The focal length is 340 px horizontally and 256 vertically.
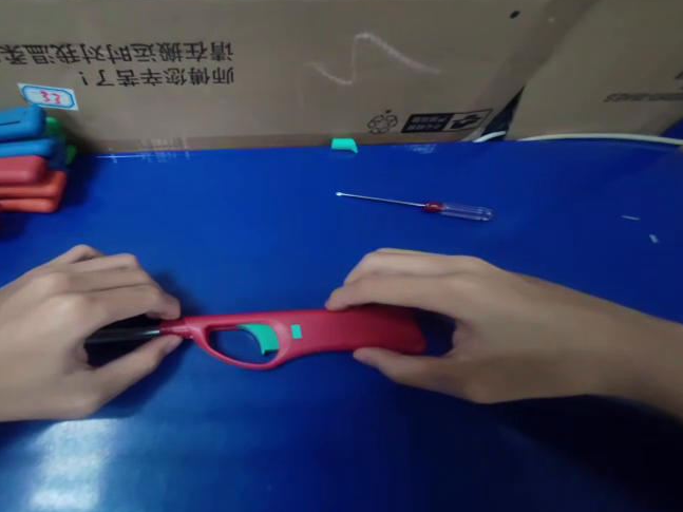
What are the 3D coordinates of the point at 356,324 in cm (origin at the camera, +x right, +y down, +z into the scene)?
(0.6, 5.3, 21.8)

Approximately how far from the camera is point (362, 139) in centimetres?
36.8

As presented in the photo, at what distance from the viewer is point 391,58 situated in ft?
0.910

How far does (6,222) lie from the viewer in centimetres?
20.8

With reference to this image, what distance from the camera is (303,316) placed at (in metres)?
0.211

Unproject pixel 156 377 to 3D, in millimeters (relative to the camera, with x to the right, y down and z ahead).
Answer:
(-102, 89, 180)

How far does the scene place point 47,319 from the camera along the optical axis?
0.115 m

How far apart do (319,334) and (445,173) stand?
0.331 m

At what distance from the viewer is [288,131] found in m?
0.329

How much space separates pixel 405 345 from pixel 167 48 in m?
0.321

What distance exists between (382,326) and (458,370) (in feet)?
0.175

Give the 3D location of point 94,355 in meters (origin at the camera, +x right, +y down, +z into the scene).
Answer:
(-0.122, 0.067, 0.154)

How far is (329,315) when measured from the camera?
0.215 m

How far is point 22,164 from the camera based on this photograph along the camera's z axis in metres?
0.195

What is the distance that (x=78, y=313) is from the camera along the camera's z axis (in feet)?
0.397
